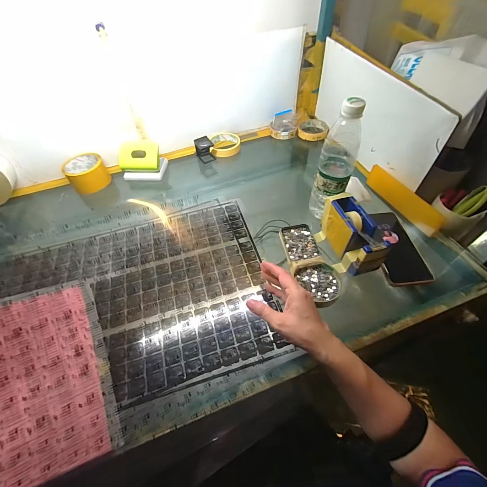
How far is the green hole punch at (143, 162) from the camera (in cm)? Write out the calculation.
Opposite edges: (118, 160), (167, 160)
True span ~ 12.5 cm
Span in the image = 167 - 118 = 49 px
Focal length ~ 250 px
Depth = focal length * true span / span in the image = 250 * 12.5 / 49 = 63.8 cm
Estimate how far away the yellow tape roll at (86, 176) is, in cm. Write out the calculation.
Opposite edges: (76, 155), (97, 192)
True span ~ 10.7 cm
Span in the image = sqrt((97 - 76)**2 + (192 - 155)**2) = 43 px
Depth = focal length * true span / span in the image = 250 * 10.7 / 43 = 62.2 cm
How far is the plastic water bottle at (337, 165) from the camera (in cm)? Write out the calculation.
Opposite edges: (355, 96), (320, 220)
True span ~ 23.2 cm
Span in the image = sqrt((355 - 320)**2 + (220 - 96)**2) = 129 px
Depth = focal length * true span / span in the image = 250 * 23.2 / 129 = 45.0 cm
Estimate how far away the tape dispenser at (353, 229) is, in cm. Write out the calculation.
Opposite edges: (327, 198), (373, 271)
True span ~ 15.2 cm
Span in the image = sqrt((373 - 327)**2 + (271 - 198)**2) = 86 px
Depth = focal length * true span / span in the image = 250 * 15.2 / 86 = 44.2 cm
